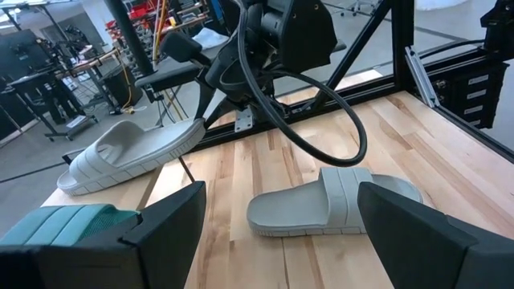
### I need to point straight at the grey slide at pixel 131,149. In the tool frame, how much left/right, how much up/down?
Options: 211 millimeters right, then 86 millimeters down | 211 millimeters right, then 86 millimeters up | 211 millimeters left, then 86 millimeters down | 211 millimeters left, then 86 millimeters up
211 millimeters left, then 86 millimeters down

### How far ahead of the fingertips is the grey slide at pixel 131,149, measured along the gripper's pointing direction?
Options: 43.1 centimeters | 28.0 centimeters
28.0 centimeters

